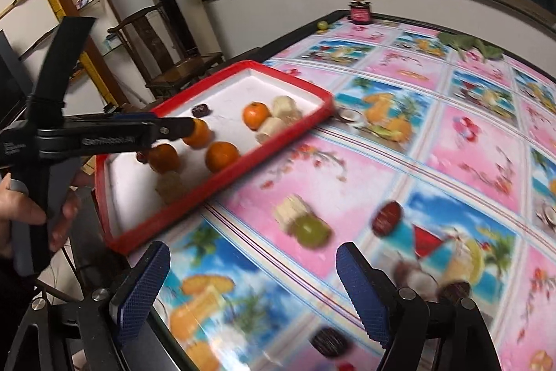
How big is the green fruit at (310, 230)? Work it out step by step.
Real size: about 2.4 cm
Edge pixels: (300, 245), (320, 219)
Apparent size = sqrt((320 - 300)^2 + (245 - 219)^2) = 33 px
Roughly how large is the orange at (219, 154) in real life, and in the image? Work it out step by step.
Real size: about 3.5 cm
Edge pixels: (205, 164), (234, 145)
Apparent size = sqrt((234 - 205)^2 + (164 - 145)^2) = 35 px
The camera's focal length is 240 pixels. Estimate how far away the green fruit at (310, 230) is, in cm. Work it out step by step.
Distance from the camera = focal length * real size / apparent size = 240 * 2.4 / 33 = 17.5 cm
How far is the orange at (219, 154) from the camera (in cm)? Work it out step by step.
Distance from the camera = focal length * real size / apparent size = 240 * 3.5 / 35 = 24.0 cm
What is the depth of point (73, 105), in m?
1.52
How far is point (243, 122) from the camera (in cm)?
30.8
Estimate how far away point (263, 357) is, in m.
0.14
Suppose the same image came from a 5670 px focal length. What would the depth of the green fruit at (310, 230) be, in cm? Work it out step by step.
Distance from the camera = focal length * real size / apparent size = 5670 * 2.4 / 33 = 412.4 cm
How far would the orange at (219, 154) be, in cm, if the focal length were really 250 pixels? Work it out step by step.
Distance from the camera = focal length * real size / apparent size = 250 * 3.5 / 35 = 25.0 cm
